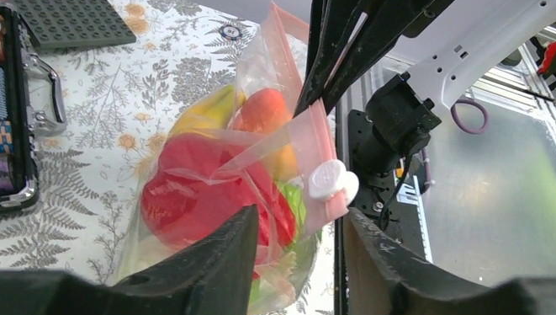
Input: does point x=94, y=184 sit further than 20cm away from the lens
Output: yep
Input: Point x=404, y=258 is how far from point x=94, y=184? No need to be exact.
Output: 41cm
Input: Estimate depth: point x=492, y=237. No need to be exact.
Output: 53cm
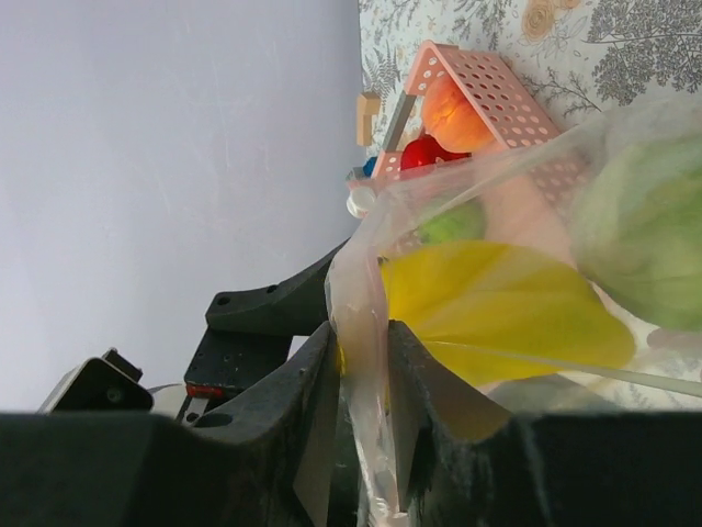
Input: does point x=122, y=365 sit further than 12cm away from the lens
Output: yep
Input: Point x=465, y=143 is how far from point x=658, y=190? No need to be exact.
Output: 22cm
Input: Estimate depth: point x=465, y=143. No need to be exact.
Output: 46cm
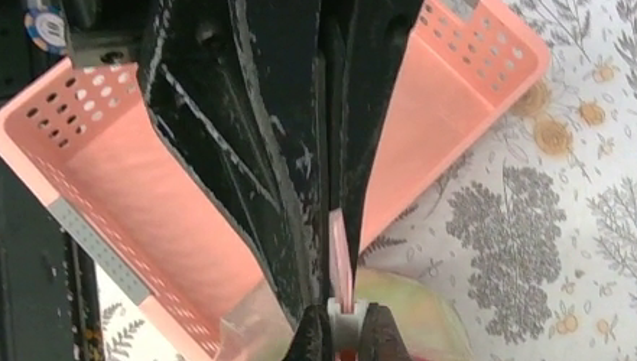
Input: does point x=301, y=41 sit further than 6cm away from the lens
Output: yep
Input: Point x=387, y=130 is how far from point x=348, y=87? No need to be exact.
Output: 34cm
Input: Estimate depth: point x=603, y=78. No need to be exact.
Output: 49cm
